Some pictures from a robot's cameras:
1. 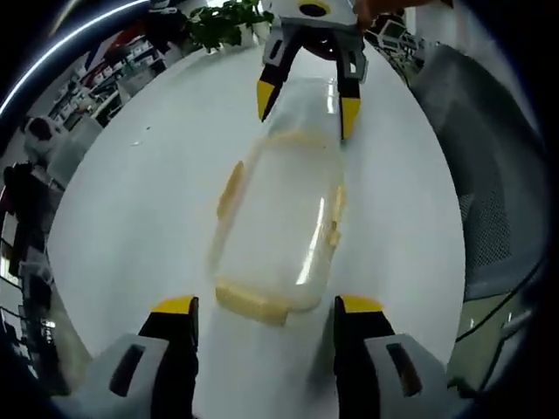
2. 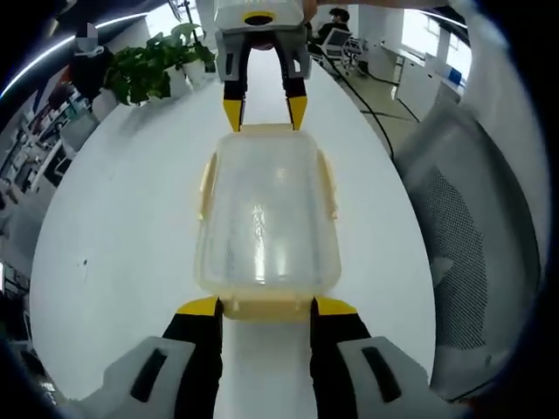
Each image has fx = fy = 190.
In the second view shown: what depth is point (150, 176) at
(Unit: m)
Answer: 0.301
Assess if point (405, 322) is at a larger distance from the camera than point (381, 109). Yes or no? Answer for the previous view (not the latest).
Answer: No.
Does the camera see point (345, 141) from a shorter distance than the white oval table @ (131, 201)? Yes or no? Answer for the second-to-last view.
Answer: Yes.
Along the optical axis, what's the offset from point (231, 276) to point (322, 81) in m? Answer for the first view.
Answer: 0.131
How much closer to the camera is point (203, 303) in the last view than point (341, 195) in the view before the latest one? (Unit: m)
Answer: 0.083
